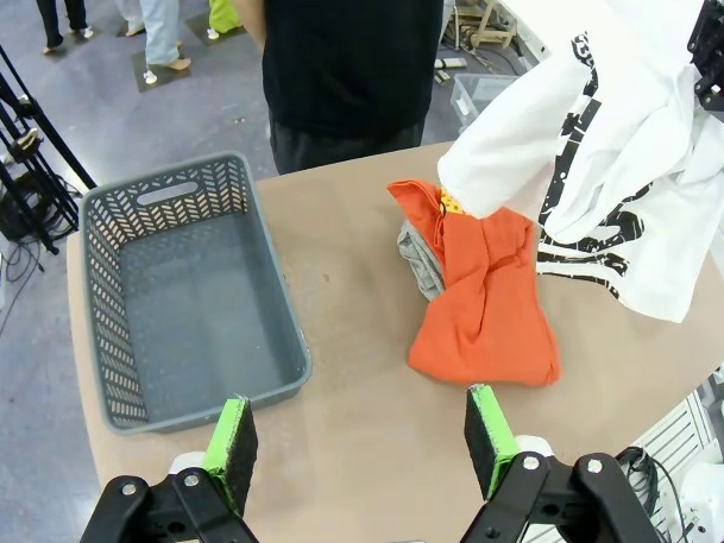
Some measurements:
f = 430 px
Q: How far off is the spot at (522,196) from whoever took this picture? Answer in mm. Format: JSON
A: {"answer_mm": 455}
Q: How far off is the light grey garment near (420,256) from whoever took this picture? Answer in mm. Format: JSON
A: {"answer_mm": 582}
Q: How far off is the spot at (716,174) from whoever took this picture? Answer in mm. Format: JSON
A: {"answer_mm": 266}
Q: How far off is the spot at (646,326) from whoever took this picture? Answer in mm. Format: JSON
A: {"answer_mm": 630}
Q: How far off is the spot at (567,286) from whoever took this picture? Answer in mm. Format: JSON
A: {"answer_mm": 638}
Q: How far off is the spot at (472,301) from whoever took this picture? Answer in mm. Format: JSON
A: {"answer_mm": 519}
